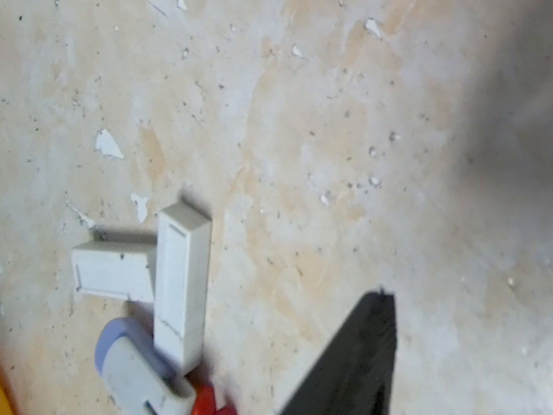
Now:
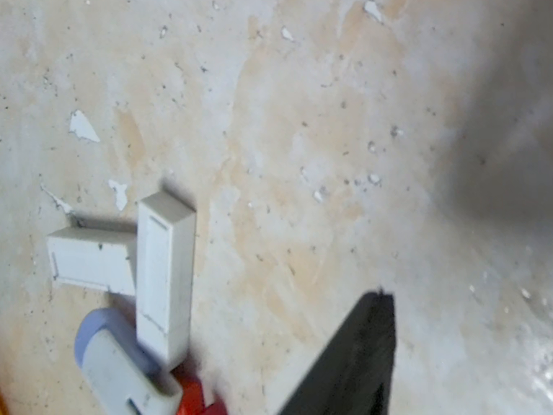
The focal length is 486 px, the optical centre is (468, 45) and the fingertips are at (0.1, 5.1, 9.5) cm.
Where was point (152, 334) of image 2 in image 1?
[168, 340]
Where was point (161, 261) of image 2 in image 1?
[178, 268]
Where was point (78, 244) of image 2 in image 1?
[101, 255]
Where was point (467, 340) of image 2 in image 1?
[459, 329]
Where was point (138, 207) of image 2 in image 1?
[158, 217]
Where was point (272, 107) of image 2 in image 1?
[283, 118]
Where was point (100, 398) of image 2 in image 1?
[119, 403]
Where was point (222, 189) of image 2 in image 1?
[236, 197]
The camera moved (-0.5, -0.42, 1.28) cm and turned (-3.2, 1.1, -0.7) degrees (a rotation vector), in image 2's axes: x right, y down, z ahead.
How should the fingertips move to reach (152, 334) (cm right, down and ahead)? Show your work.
Same point in image 1: (168, 340)
Lens distortion: small, but non-square pixels can throw off triangulation
Depth ≈ 16.5 cm
Right of the camera ≈ -10.8 cm
Down from the camera ≈ 9.2 cm
From the fingertips = (right, down, depth) − fingertips = (-10.8, 9.2, 16.5) − (0.1, 5.1, 9.5) = (-10.9, 4.1, 7.0) cm
Would closing now pinch that exact spot? no
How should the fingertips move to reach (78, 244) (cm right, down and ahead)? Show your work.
Same point in image 1: (101, 255)
Lens distortion: small, but non-square pixels can throw off triangulation
Depth ≈ 18.0 cm
Right of the camera ≈ -14.5 cm
Down from the camera ≈ 6.9 cm
From the fingertips = (right, down, depth) − fingertips = (-14.5, 6.9, 18.0) − (0.1, 5.1, 9.5) = (-14.6, 1.8, 8.5) cm
Would closing now pinch that exact spot? no
